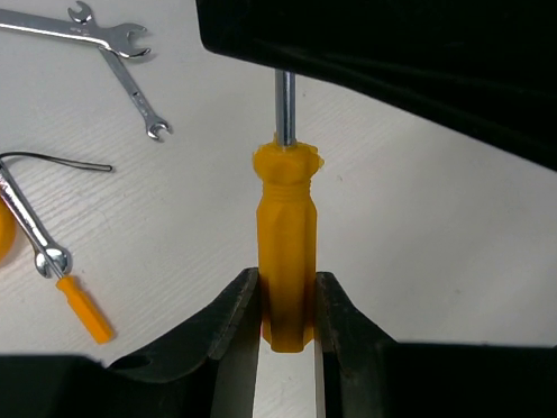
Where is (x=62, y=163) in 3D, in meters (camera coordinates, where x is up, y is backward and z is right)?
(0.030, -0.302, -0.145)

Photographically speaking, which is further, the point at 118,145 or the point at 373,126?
the point at 373,126

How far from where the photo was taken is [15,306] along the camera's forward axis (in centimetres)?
29.0

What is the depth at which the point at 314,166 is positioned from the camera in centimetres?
12.2

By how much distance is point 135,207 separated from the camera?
308mm

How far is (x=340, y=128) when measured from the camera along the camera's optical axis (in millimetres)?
336

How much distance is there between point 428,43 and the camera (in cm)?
6.5

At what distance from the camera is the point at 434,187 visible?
34.5cm

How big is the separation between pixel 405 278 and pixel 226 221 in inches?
5.70

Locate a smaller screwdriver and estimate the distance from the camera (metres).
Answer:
(83,306), 0.289 metres

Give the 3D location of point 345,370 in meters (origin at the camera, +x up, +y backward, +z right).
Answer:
(-0.025, -0.065, 0.010)

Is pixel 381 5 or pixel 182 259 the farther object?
pixel 182 259

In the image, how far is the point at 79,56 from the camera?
31.0 centimetres

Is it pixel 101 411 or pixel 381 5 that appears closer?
pixel 101 411

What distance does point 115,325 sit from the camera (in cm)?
29.9

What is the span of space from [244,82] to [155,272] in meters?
0.150

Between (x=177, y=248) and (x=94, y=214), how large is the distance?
2.36 inches

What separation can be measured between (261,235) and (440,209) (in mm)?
254

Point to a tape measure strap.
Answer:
(49, 158)
